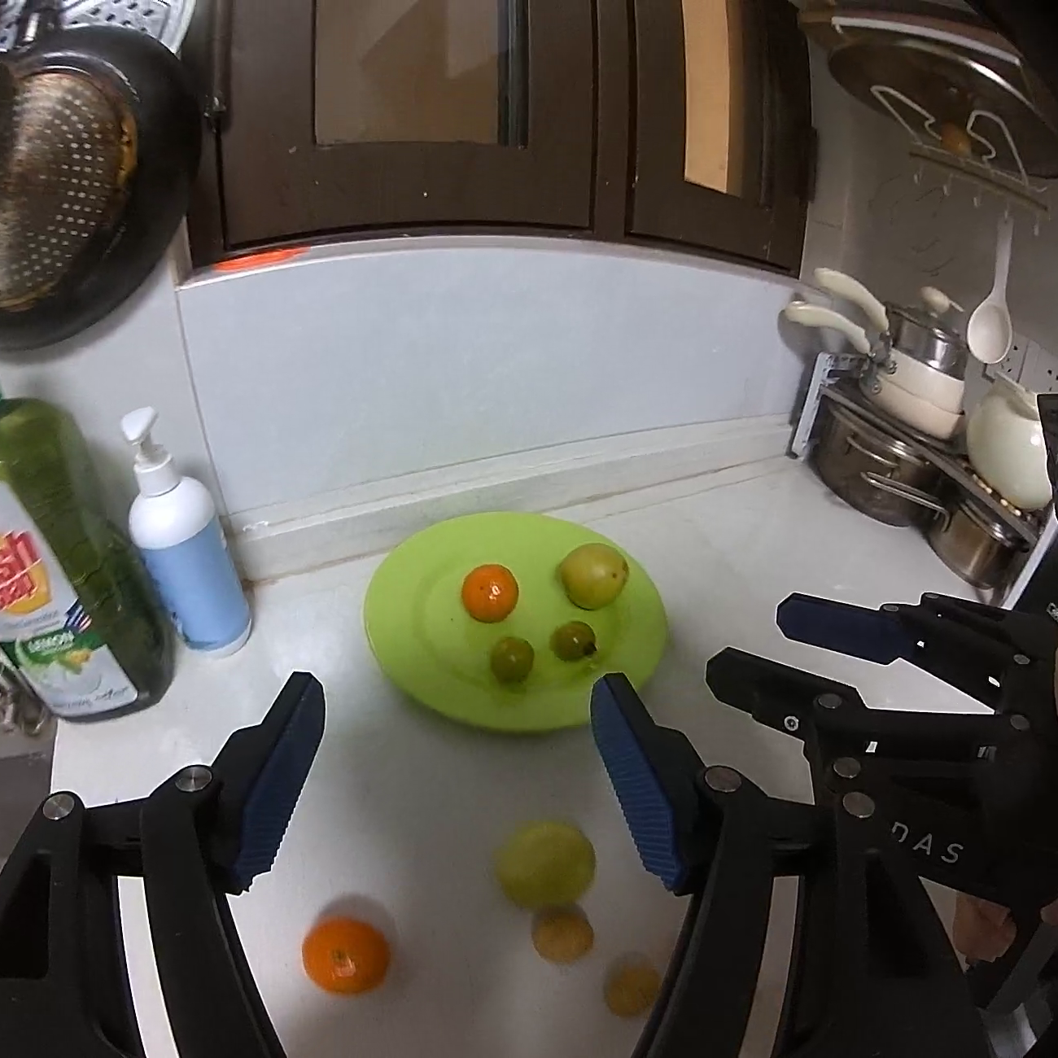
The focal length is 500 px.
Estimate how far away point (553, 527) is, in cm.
43.4
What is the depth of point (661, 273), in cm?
38.6
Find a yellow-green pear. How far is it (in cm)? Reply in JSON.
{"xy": [594, 575], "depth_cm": 34.8}
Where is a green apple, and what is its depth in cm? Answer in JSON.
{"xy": [543, 866], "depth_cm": 19.3}
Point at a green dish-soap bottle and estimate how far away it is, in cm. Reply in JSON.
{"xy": [49, 562], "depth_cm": 20.5}
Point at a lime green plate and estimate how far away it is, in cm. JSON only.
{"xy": [635, 651], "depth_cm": 32.7}
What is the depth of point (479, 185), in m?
0.348
